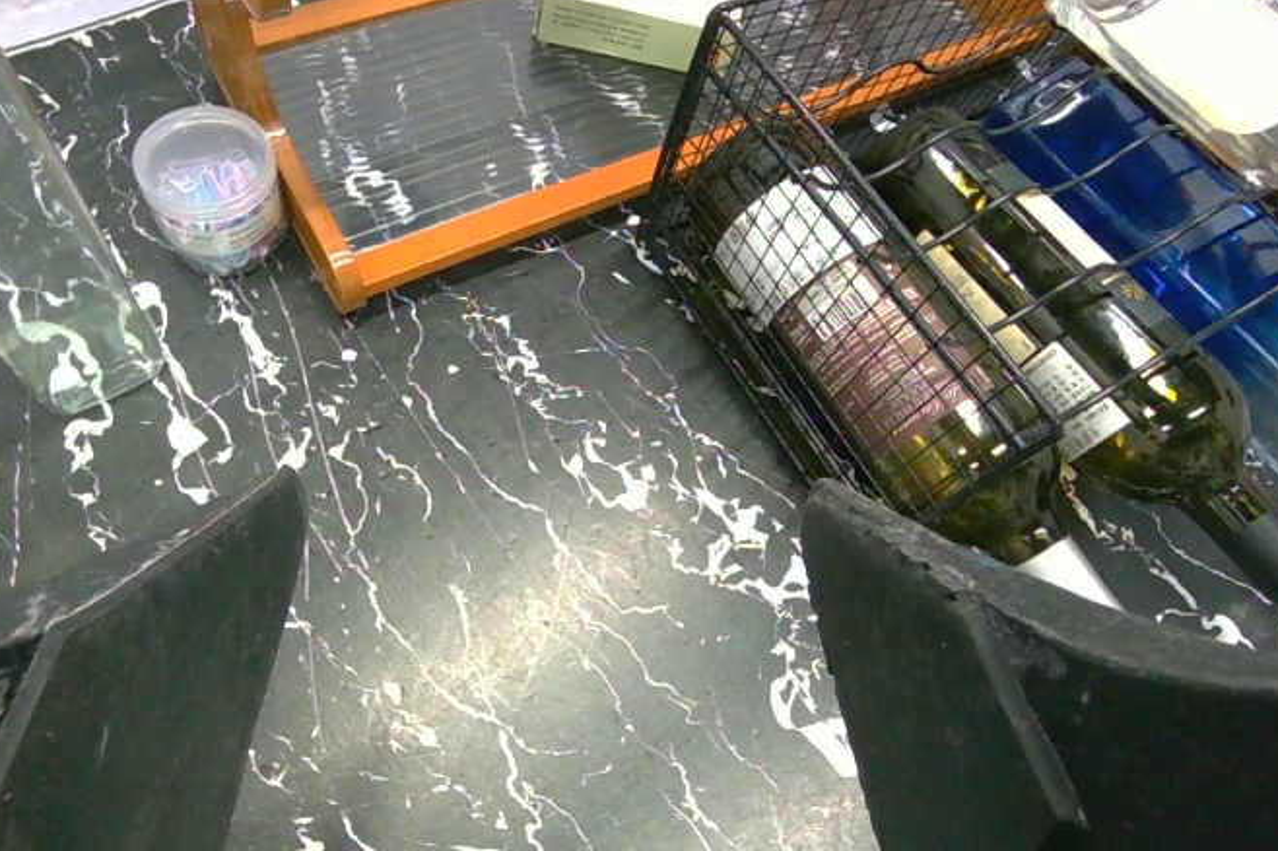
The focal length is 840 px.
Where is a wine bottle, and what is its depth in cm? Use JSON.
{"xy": [933, 442], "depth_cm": 34.4}
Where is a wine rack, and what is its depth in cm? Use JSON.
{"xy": [942, 10], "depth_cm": 57.3}
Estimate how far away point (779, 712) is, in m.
0.348
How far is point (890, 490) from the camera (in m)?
0.356
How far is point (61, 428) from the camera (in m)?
0.362
